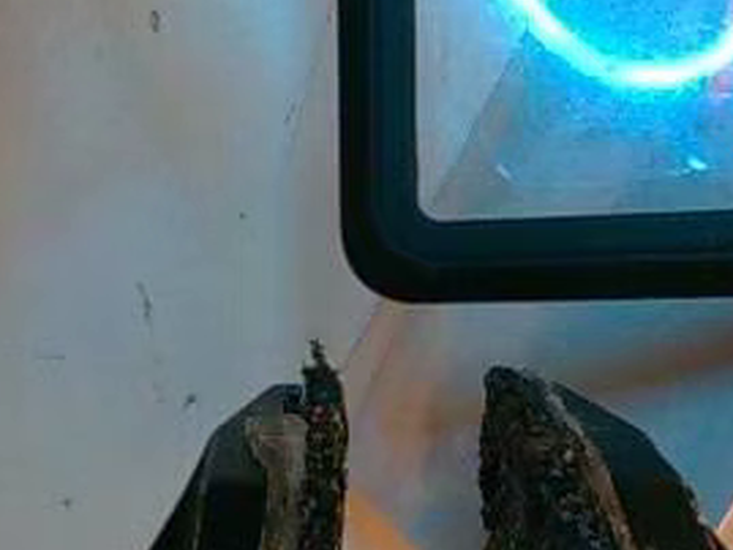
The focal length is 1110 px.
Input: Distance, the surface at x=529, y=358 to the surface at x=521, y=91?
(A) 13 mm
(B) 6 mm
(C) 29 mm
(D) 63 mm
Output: (C) 29 mm
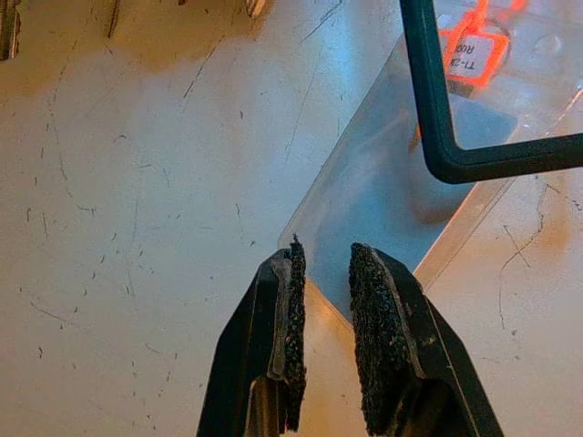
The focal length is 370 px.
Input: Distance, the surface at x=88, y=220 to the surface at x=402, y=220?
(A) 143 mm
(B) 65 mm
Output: (A) 143 mm
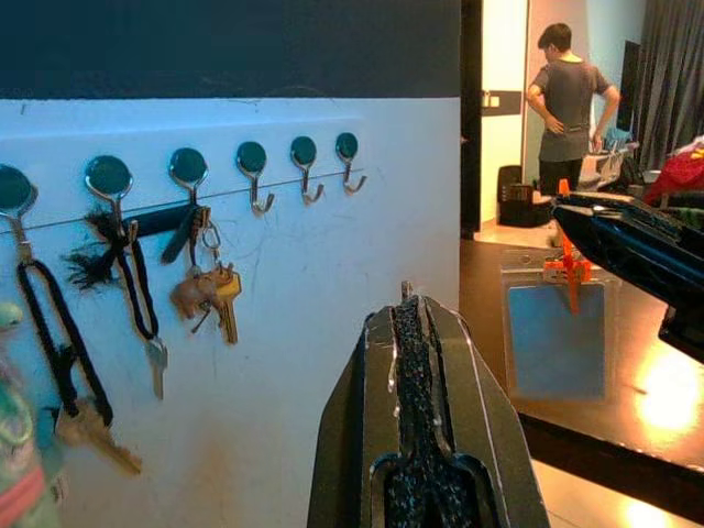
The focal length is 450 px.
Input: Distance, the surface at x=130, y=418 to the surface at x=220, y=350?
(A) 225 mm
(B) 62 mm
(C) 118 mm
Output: (B) 62 mm
